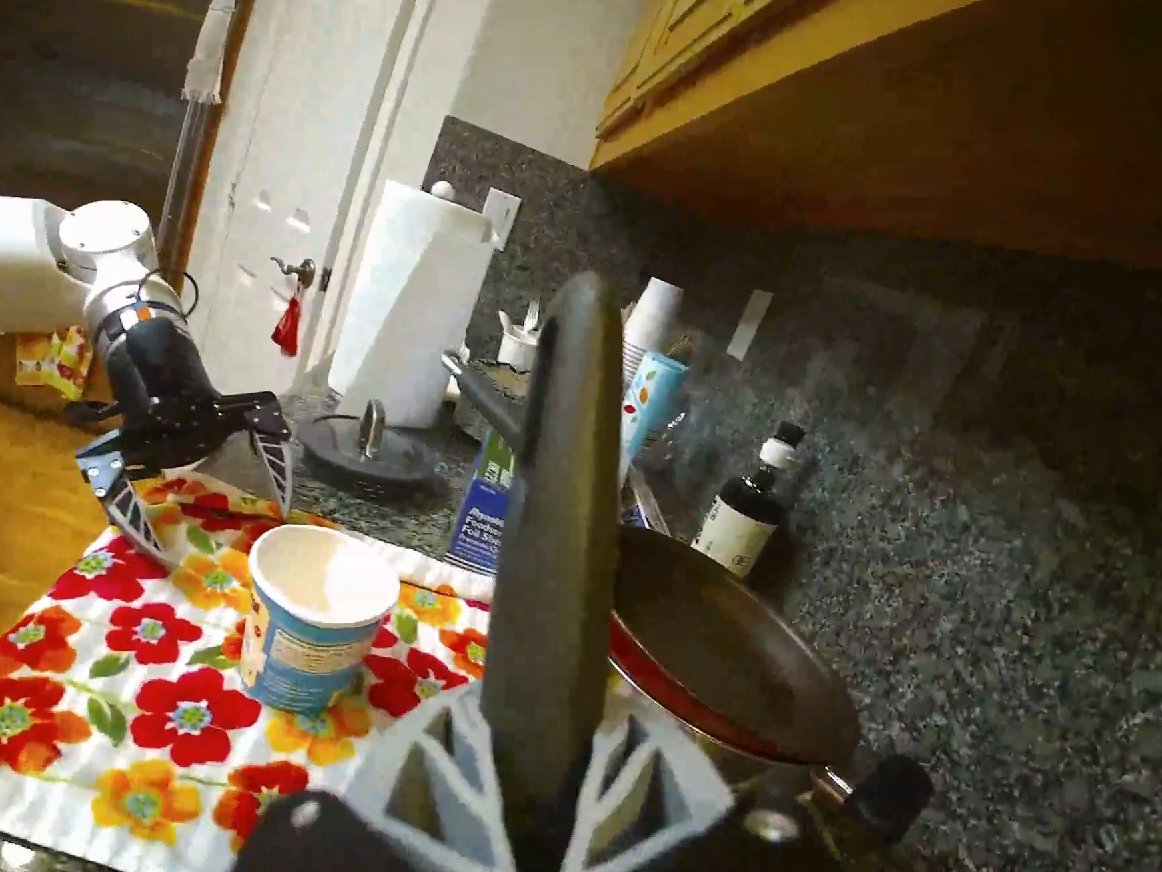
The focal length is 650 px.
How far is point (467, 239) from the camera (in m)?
0.755
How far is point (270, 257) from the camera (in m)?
1.564
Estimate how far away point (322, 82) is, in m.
1.518
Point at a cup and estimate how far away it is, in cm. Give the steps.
Location: (324, 591)
Edge pixels: (311, 711), (329, 528)
Apparent size = √((329 - 311)² + (711 - 528)²) = 184 px
Real size ≈ 11.3 cm
Depth = focal length × real size / apparent size = 650 × 11.3 / 184 = 39.9 cm
